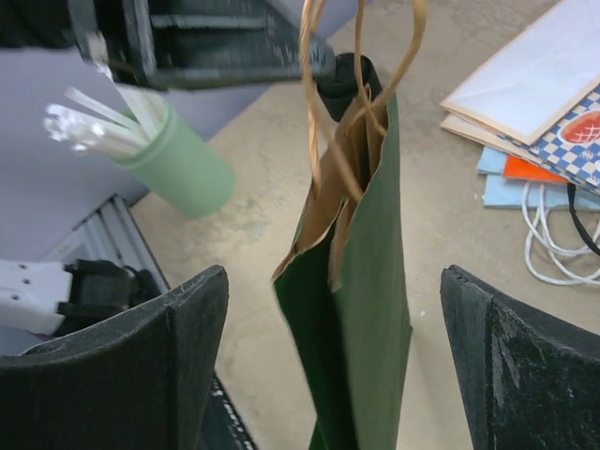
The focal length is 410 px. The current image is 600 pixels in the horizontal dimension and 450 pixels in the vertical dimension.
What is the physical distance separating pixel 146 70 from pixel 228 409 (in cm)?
40.4

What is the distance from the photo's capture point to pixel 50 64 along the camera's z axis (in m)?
0.583

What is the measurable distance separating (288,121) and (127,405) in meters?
0.623

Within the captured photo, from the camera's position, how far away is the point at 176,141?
0.546m

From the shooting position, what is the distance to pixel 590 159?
0.392 m

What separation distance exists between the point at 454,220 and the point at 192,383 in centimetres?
41.4

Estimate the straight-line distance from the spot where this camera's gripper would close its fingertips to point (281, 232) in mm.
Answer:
420

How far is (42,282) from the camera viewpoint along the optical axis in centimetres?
43.7

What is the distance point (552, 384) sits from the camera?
0.069 meters

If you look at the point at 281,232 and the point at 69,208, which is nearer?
the point at 281,232

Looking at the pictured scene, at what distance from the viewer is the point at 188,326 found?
11.3cm

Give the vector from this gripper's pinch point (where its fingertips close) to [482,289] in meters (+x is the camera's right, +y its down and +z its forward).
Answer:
(0.039, 0.000, -0.039)

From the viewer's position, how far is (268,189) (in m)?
0.615

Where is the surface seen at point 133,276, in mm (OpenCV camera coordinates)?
(-246, 76, 629)

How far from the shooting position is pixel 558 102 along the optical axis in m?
0.440

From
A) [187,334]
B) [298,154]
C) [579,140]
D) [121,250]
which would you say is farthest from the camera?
[121,250]

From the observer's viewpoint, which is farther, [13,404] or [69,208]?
[69,208]

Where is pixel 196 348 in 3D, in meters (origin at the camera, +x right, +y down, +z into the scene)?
(-0.029, 0.035, 0.119)

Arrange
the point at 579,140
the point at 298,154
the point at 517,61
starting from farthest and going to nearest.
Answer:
the point at 298,154
the point at 517,61
the point at 579,140

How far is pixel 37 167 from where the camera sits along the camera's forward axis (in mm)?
657

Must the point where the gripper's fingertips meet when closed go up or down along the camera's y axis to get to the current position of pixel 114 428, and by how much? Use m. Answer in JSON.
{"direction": "down", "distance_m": 0.020}

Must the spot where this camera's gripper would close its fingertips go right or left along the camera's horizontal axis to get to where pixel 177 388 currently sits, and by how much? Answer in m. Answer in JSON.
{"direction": "left", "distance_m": 0.044}

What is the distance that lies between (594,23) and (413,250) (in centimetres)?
37.1

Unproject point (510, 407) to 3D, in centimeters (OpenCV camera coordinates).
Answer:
(4.7, 4.1, 8.6)

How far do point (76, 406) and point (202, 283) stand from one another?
2.40 inches

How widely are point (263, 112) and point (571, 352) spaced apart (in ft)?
2.240

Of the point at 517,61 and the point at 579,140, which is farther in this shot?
the point at 517,61
